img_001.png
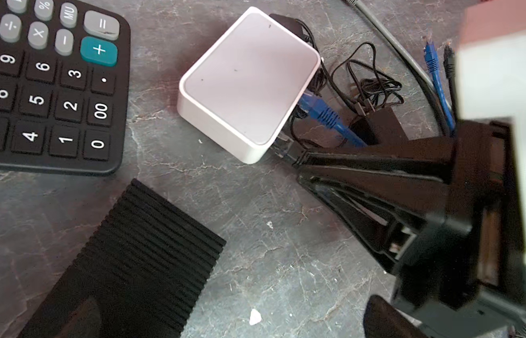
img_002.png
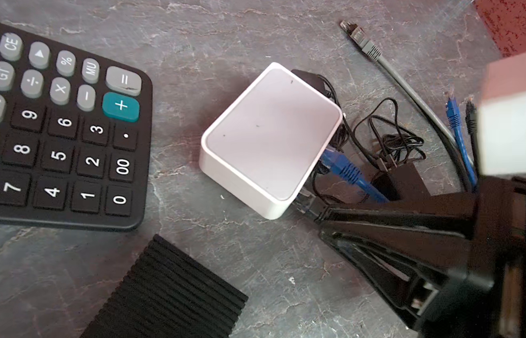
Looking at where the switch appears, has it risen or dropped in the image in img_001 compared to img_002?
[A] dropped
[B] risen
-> [B] risen
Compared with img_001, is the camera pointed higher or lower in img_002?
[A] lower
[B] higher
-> [B] higher
